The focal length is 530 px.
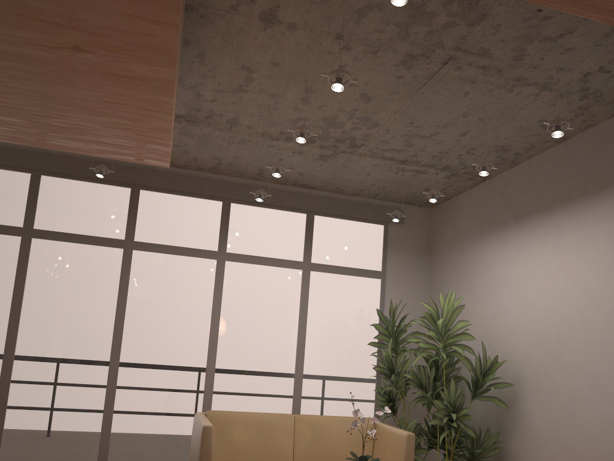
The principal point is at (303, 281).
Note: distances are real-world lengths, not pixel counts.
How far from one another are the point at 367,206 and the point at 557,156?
2.40m

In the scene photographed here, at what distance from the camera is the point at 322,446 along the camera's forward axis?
15.8ft

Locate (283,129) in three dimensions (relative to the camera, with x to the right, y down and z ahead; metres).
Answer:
(-0.18, -1.36, 4.74)

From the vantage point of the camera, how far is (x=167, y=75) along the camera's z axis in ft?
8.18

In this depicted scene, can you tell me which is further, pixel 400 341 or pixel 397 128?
pixel 400 341

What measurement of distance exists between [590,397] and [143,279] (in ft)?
14.5

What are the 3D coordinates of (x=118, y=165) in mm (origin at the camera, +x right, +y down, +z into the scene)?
(-2059, -1299, 5901)

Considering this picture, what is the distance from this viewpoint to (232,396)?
593cm

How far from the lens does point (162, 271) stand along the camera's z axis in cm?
589

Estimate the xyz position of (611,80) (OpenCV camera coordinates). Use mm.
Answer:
(2133, -1388, 3654)

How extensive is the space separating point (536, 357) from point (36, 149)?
545cm

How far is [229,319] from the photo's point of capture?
6.02 m

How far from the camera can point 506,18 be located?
10.1 ft

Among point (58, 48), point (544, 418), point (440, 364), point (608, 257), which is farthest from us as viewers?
point (440, 364)

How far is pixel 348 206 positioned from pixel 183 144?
2178mm

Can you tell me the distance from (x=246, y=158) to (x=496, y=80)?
8.92ft

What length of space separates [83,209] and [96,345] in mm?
1479

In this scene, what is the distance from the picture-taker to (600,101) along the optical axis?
3.94 m

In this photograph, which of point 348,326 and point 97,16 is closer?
point 97,16

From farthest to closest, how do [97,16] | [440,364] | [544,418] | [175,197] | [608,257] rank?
[175,197] > [440,364] > [544,418] > [608,257] > [97,16]

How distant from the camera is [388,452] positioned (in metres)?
4.67

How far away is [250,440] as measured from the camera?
4.67 m

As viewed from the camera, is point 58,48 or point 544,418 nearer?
point 58,48
